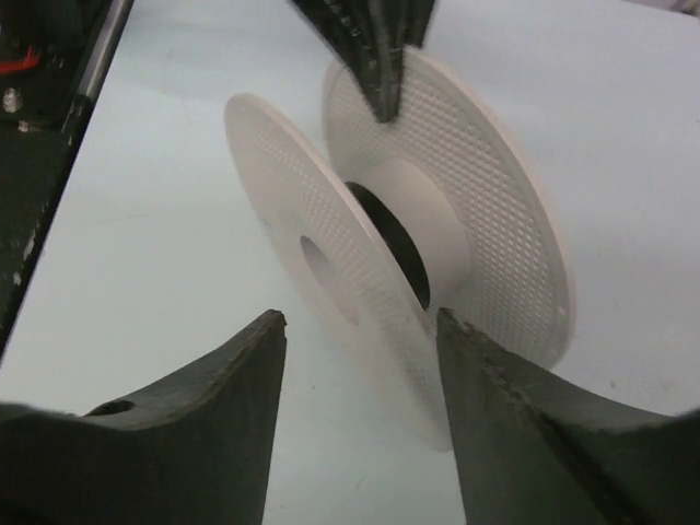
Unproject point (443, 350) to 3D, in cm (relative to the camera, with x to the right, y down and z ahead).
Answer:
(2.8, 2.6, 14.0)

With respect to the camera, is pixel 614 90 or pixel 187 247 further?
pixel 614 90

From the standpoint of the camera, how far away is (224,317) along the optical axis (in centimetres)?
35.1

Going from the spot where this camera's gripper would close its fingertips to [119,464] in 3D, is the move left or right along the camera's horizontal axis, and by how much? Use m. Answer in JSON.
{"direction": "left", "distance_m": 0.029}

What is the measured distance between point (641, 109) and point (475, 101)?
47.9 centimetres

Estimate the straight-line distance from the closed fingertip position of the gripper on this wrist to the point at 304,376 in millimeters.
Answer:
207

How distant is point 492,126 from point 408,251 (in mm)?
68

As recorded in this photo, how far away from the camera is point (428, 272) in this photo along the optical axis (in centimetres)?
21.8

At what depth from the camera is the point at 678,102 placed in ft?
1.813

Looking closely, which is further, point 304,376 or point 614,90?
point 614,90

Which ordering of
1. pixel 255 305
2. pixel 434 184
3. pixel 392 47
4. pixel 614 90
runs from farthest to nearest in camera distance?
pixel 614 90 > pixel 255 305 > pixel 434 184 > pixel 392 47

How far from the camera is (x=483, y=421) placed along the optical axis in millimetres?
93

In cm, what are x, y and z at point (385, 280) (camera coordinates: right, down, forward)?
(1.3, 0.7, 17.5)

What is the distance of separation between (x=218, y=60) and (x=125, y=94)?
0.303 ft

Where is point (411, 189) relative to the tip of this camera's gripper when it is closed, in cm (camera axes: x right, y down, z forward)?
(2.5, -5.2, 7.0)

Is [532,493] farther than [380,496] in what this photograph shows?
No

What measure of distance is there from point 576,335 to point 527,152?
0.627 ft

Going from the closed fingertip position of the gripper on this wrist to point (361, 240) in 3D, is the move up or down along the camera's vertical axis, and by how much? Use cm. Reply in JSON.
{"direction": "up", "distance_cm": 2.6}

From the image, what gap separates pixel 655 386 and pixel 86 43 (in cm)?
58.2

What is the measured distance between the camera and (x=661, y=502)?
0.142 feet

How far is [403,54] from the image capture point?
0.192 m

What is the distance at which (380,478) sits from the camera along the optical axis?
1.053 feet

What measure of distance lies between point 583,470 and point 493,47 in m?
0.569

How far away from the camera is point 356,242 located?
0.582 ft

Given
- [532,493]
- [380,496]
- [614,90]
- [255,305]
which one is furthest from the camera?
[614,90]

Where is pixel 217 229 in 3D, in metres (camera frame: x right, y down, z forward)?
(-0.107, -0.027, 0.381)

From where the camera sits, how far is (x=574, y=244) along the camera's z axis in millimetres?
434
